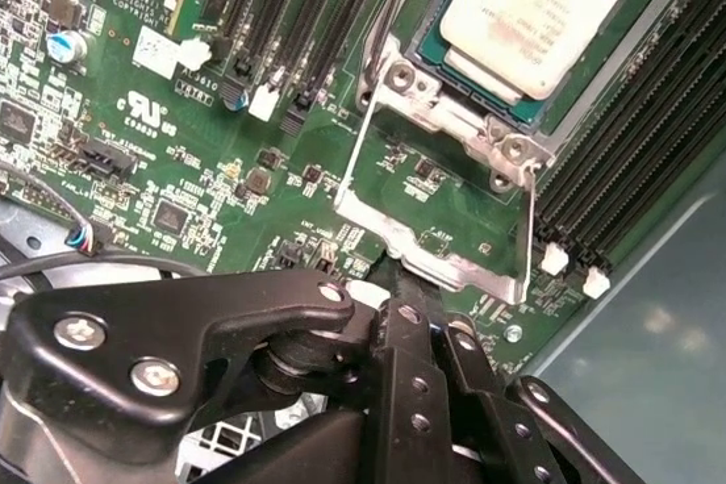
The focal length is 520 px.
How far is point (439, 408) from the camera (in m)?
0.089
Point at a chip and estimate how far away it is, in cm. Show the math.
Position in the image: (17, 121)
Opposite edges: (11, 140), (20, 107)
Apparent span = sqrt((20 - 11)**2 + (140 - 107)**2) = 34 px
True span ~ 1.2 cm
Depth = focal length * true span / apparent span = 520 * 1.2 / 34 = 18.4 cm
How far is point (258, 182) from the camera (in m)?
0.188
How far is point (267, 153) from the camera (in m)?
0.184
